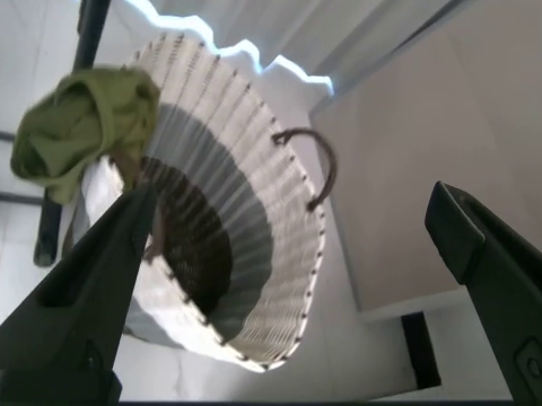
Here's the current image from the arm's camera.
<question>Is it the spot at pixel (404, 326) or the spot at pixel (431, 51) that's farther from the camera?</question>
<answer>spot at pixel (404, 326)</answer>
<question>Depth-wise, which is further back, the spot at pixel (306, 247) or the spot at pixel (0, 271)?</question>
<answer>spot at pixel (0, 271)</answer>
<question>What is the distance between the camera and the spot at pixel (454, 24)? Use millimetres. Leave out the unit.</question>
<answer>1046</answer>
